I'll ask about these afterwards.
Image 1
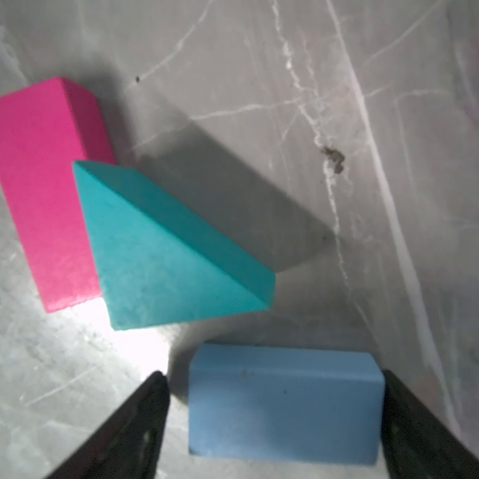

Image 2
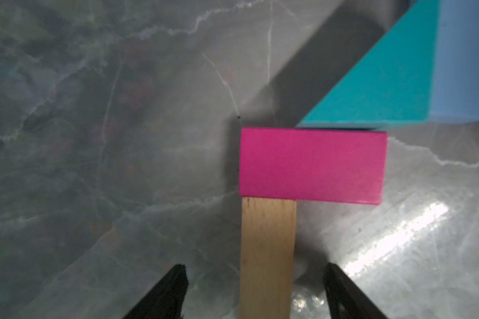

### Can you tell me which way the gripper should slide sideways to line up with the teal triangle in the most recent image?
right

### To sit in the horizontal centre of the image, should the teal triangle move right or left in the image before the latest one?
right

